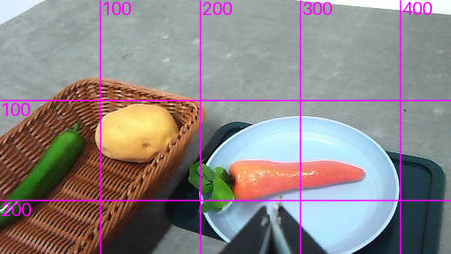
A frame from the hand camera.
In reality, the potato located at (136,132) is 88 mm wide.
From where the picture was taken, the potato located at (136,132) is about 417 mm away.
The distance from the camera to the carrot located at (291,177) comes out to 398 mm.
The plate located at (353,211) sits 392 mm from the camera.
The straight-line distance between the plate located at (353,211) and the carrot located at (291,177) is 69 mm.
